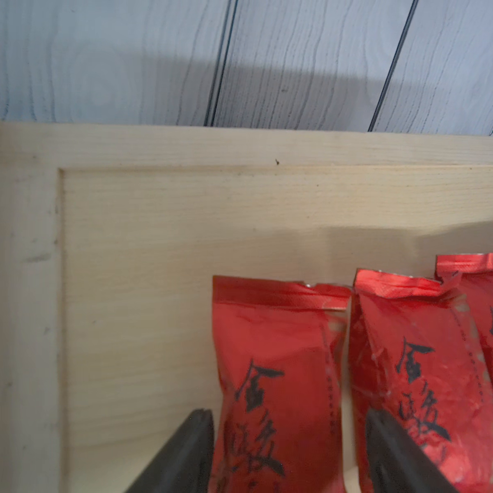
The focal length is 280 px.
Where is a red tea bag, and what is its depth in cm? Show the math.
Pixel: (418, 374)
Endpoints: (352, 387), (488, 376)
Size in the image = √((488 − 352)² + (387 − 376)²) = 136 px
Actual size ≈ 5.3 cm
Depth = focal length × actual size / size in the image = 280 × 5.3 / 136 = 10.9 cm
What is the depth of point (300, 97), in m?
0.324
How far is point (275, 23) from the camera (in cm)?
24.6
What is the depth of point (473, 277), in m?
0.140
